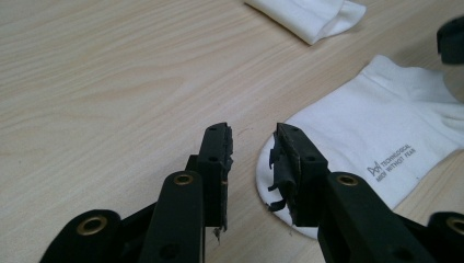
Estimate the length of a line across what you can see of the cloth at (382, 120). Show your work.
Actual span ≈ 8.0 cm
Edges: (349, 81), (426, 171)
Apparent span = √((426 - 349)² + (171 - 81)²) = 118 px
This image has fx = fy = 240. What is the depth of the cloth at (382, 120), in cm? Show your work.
Depth = focal length · actual span / apparent span = 240 · 8.0 / 118 = 16.3 cm
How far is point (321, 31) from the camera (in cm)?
20.6
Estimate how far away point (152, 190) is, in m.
0.131
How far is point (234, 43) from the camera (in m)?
0.198
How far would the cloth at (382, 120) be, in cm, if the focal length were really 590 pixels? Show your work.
Depth = focal length · actual span / apparent span = 590 · 8.0 / 118 = 40.0 cm
